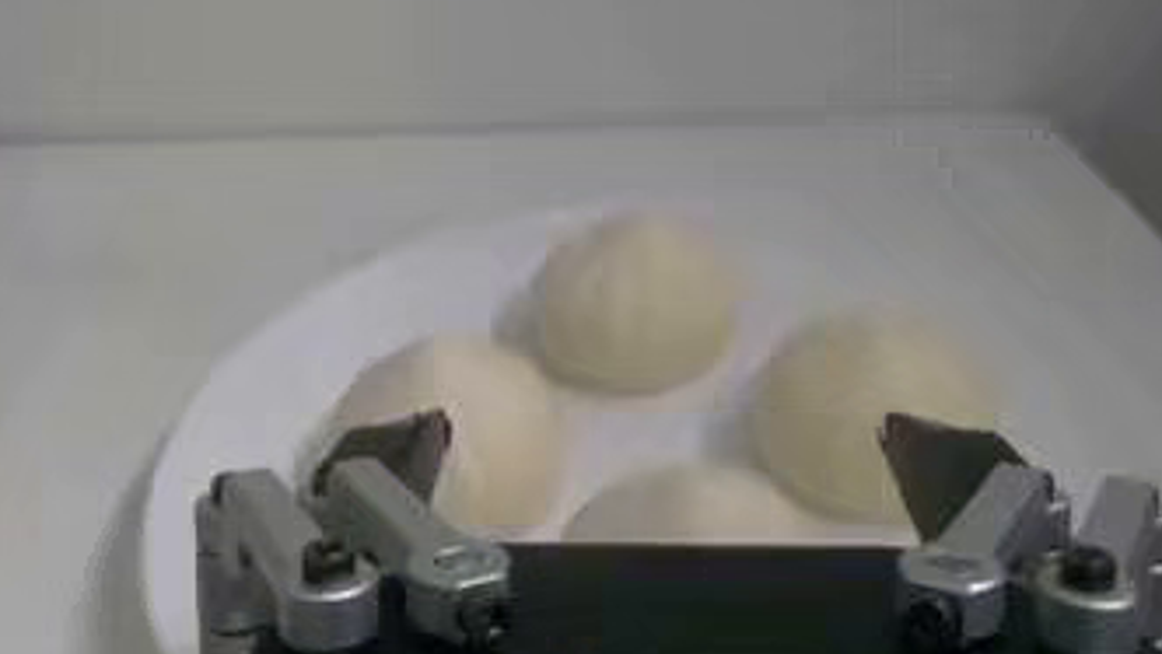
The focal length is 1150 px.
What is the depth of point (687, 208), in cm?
57.8
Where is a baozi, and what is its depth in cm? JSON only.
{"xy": [635, 295], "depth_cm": 43.0}
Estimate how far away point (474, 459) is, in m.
0.351
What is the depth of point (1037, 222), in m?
0.563
